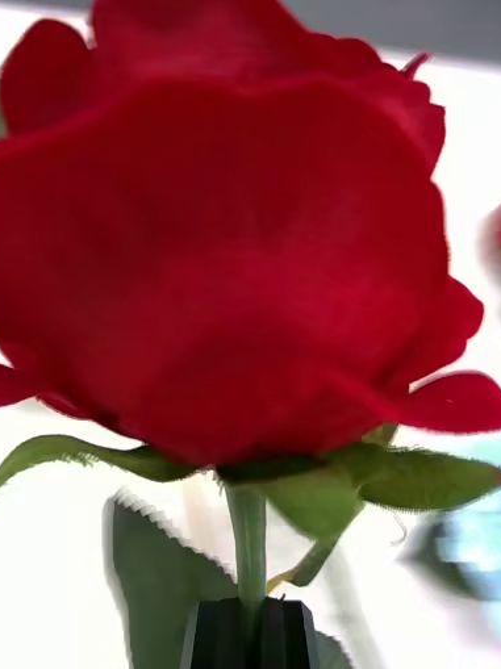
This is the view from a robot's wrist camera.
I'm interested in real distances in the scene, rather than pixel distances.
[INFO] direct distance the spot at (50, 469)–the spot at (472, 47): 2168 mm
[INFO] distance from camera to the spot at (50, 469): 287 mm
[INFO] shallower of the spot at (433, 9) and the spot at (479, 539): The spot at (479, 539)
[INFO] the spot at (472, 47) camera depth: 1899 mm
